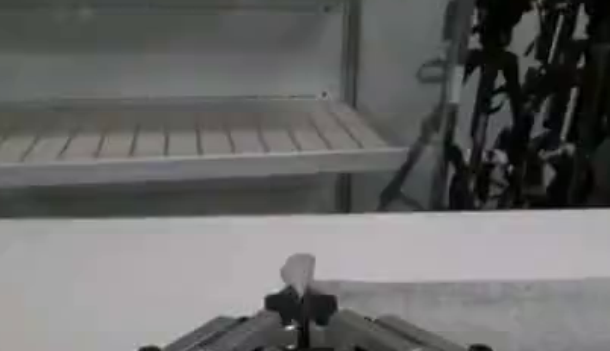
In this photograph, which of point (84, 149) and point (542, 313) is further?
point (84, 149)

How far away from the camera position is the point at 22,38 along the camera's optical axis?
3.374 ft

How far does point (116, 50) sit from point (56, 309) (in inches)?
33.68

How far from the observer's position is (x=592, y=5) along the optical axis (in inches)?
44.55

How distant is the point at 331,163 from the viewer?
88.6 centimetres

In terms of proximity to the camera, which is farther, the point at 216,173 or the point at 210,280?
the point at 216,173

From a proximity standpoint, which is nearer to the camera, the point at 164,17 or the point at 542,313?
the point at 542,313

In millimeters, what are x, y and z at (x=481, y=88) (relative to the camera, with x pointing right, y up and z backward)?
(358, 177, -1052)

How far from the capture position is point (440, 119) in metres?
0.818

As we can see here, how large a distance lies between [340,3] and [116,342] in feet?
3.295

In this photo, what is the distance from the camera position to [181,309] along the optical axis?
366 millimetres

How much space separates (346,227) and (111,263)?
0.740 ft

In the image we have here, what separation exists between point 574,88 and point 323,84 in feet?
1.823

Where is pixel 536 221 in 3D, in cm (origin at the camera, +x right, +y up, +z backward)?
(24.3, -4.8, -54.6)

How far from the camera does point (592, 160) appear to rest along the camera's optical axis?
1.249 metres

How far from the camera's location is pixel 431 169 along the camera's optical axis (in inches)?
33.48

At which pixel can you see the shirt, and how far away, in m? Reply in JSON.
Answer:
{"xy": [572, 333], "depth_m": 0.368}

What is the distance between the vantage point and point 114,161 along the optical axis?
795 mm
